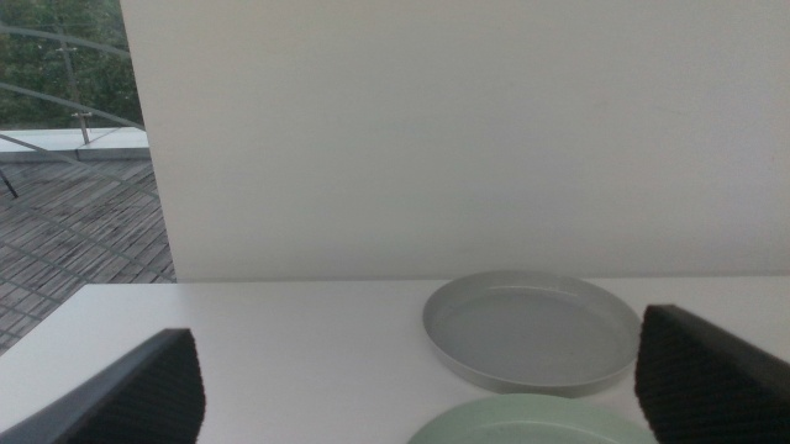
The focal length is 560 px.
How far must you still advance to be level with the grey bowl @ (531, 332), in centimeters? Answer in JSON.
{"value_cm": 32.7}
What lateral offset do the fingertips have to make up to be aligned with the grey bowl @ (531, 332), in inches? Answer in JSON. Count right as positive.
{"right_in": 4.6}
